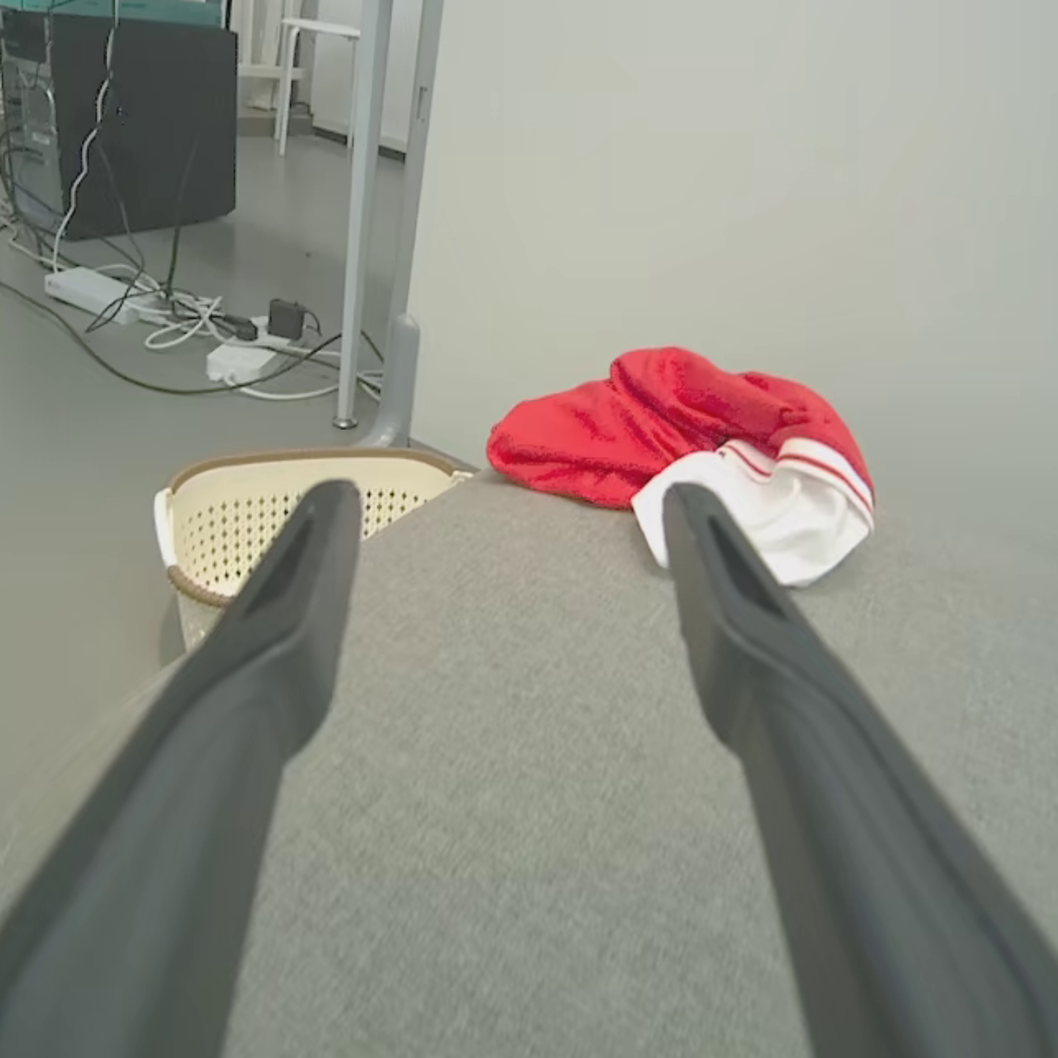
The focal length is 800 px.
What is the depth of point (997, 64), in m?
0.633
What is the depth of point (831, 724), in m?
0.069
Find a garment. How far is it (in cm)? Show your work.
Pixel: (678, 422)
Edges: (513, 410), (871, 516)
Apparent size = sqrt((871 - 513)**2 + (516 - 410)**2) = 373 px
Real size ~ 21.3 cm
Depth = focal length * real size / apparent size = 800 * 21.3 / 373 = 45.7 cm
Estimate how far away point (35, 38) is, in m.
1.539
